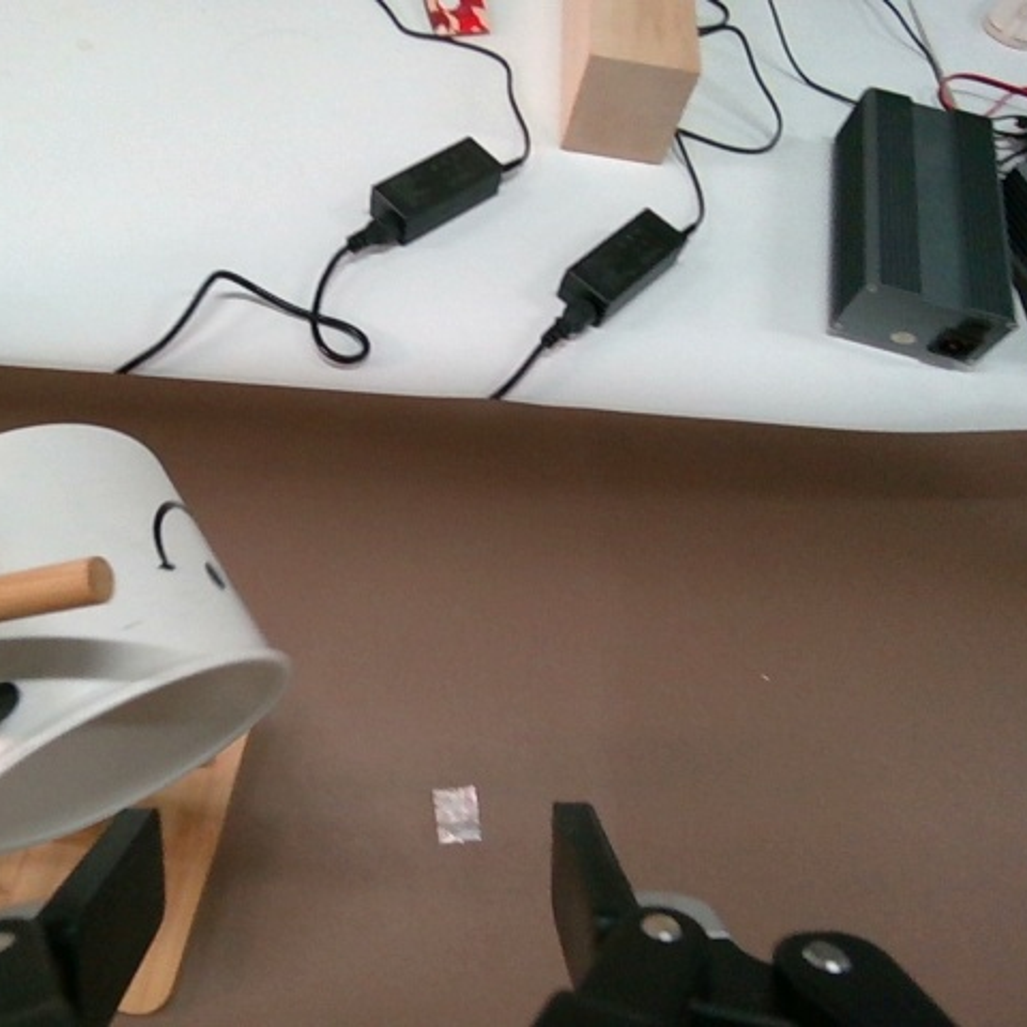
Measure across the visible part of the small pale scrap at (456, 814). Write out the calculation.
True size ≈ 3.0 cm
Edges: (454, 787), (459, 842)
Size in the image = √((459 - 454)² + (842 - 787)²) = 55 px
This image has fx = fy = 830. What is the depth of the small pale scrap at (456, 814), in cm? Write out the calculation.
Depth = focal length × true size / size in the image = 830 × 3.0 / 55 = 45.3 cm
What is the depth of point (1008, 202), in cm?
72.1
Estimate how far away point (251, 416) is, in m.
0.564
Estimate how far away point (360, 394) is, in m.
0.581
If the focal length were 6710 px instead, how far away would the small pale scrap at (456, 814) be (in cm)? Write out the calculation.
Depth = focal length × true size / size in the image = 6710 × 3.0 / 55 = 366.0 cm
